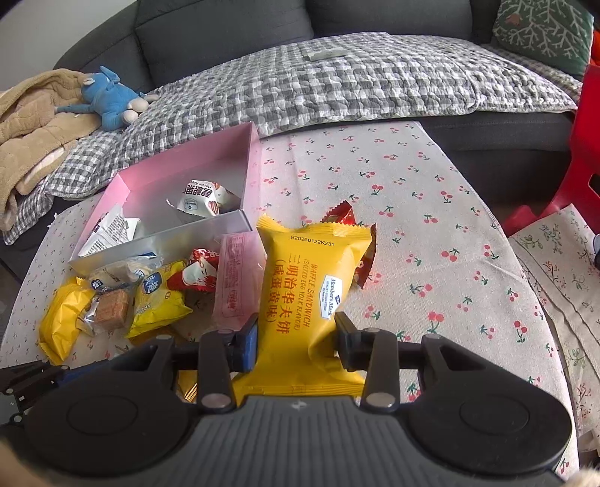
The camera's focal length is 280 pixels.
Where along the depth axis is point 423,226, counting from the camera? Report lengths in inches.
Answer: roughly 9.8 in
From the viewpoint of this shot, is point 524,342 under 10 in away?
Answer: yep
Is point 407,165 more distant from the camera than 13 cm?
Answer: yep
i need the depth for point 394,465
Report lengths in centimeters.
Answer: roughly 3.6 cm
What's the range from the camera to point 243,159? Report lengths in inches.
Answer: roughly 14.8 in
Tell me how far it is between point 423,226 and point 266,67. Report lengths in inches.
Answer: roughly 19.3 in
